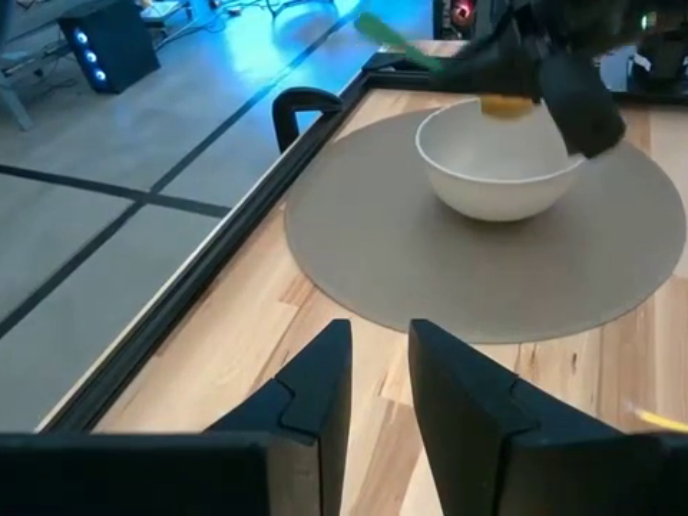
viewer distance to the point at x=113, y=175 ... 92.6 in
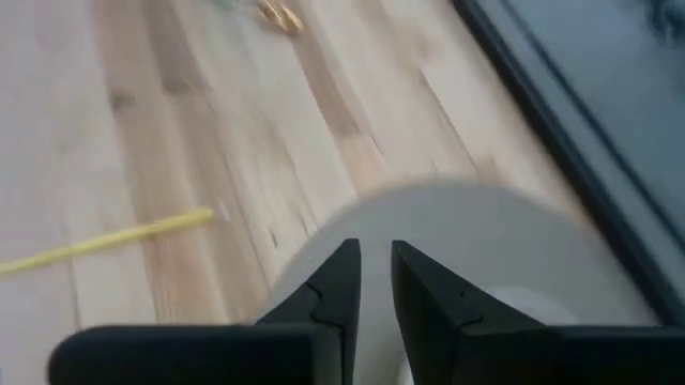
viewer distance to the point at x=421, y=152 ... 13.5 in
